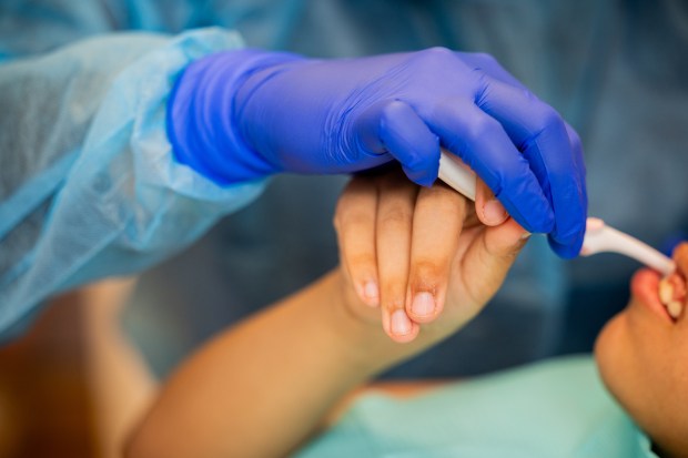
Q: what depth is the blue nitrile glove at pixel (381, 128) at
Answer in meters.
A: Around 0.509 m
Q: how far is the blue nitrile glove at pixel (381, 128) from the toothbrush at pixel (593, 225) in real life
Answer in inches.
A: Around 5.3 in
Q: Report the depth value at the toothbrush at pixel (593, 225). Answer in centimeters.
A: Around 58.1 cm
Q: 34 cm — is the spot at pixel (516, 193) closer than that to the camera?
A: No
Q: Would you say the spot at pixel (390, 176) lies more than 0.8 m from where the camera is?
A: No
